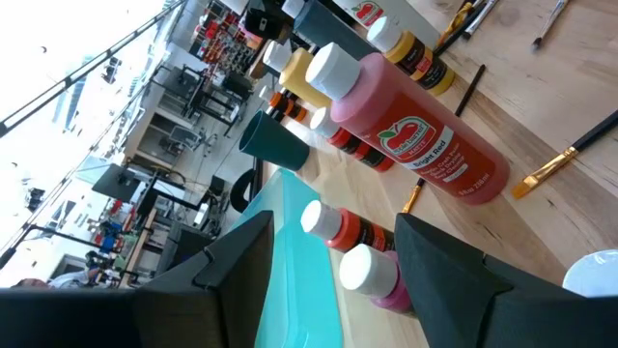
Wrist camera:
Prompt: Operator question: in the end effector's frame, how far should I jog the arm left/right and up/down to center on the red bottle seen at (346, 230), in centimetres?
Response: The sideways and vertical offset from the gripper's axis to the red bottle seen at (346, 230) is 1.7 cm right and 6.7 cm down.

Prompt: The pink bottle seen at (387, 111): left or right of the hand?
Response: For the pink bottle seen at (387, 111), it's right.

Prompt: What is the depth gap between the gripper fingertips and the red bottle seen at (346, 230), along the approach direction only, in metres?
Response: That'd be 0.117 m.

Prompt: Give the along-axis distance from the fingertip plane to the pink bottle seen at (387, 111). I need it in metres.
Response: Around 0.088 m to go.

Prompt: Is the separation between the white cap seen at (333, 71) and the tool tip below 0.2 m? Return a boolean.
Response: True

